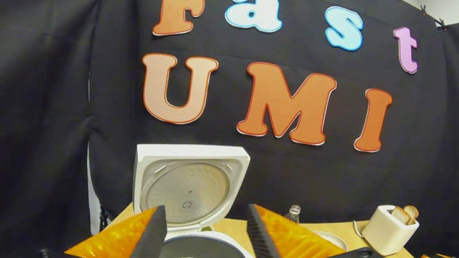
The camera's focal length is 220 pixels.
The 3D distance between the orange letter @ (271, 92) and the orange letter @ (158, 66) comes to 47 cm.
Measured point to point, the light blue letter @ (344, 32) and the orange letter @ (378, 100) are 35 cm apart.
